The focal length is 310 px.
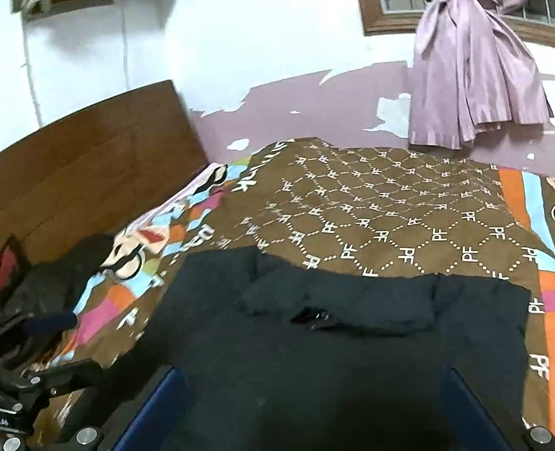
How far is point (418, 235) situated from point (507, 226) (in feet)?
0.532

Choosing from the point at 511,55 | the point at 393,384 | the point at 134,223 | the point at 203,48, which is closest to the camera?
the point at 393,384

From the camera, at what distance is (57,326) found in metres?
0.209

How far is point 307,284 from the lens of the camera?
0.412 metres

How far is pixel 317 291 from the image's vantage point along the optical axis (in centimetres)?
39.4

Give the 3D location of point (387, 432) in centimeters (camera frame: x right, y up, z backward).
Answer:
(8.8, -16.8, -20.3)

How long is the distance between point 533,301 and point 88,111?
1.328 m

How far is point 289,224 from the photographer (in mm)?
621

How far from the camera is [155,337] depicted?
1.223 feet

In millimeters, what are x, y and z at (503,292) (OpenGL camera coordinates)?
(273, -72, -299)

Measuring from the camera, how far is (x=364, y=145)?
1122 millimetres

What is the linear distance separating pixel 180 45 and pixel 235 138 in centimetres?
55.4

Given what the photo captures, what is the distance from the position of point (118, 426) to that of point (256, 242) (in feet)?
1.726

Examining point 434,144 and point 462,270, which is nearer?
point 462,270

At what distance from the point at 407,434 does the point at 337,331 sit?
0.148m

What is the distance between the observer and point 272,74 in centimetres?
115.1

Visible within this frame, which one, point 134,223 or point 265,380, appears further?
point 134,223

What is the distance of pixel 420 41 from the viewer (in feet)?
2.577

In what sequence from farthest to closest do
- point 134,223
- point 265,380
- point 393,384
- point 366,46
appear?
point 134,223
point 366,46
point 265,380
point 393,384

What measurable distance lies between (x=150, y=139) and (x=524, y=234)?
1.277 metres

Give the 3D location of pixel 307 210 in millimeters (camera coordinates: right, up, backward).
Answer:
(62, 32, -662)

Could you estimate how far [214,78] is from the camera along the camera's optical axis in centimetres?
126.9

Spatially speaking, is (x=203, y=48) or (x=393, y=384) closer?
(x=393, y=384)
